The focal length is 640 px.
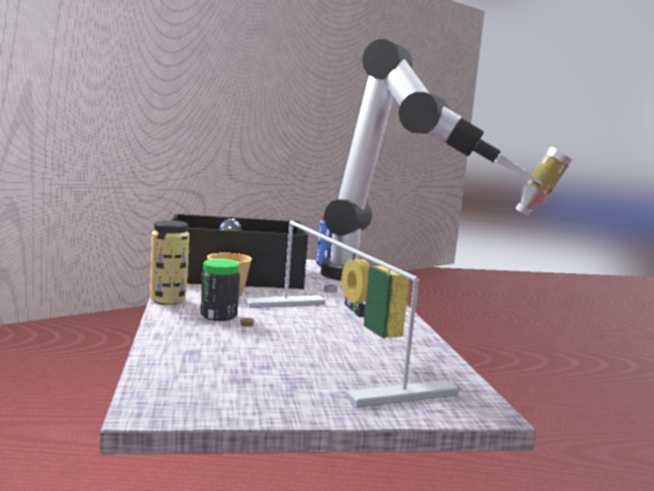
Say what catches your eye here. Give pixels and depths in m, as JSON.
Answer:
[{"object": "sponge", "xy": [385, 302], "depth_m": 0.910}, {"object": "jar", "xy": [220, 289], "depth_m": 1.114}, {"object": "bottle", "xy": [546, 176], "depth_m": 1.301}]

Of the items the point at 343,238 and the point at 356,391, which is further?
the point at 343,238

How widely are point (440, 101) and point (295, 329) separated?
23.00 inches

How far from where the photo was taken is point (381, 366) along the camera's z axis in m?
0.977

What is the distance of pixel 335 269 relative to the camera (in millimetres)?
1504

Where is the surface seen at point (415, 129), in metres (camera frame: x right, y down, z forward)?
(0.184, -0.241, 1.335)

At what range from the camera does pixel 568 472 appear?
2.567 m

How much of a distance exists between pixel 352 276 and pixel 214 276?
0.822 ft

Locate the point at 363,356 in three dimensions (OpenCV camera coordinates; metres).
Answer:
(0.057, 0.175, 1.014)

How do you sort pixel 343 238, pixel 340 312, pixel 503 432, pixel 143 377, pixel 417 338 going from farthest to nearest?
pixel 343 238 > pixel 340 312 > pixel 417 338 > pixel 143 377 > pixel 503 432

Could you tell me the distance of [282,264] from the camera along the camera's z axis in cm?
138.3

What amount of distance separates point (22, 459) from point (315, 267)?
1.471 m

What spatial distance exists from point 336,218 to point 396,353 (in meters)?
0.521

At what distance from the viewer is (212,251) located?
135.8 cm

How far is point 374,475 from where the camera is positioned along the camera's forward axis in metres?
2.423

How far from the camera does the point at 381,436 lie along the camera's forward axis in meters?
0.770

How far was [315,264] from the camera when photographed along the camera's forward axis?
1.666 meters

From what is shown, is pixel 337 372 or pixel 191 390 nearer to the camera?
pixel 191 390
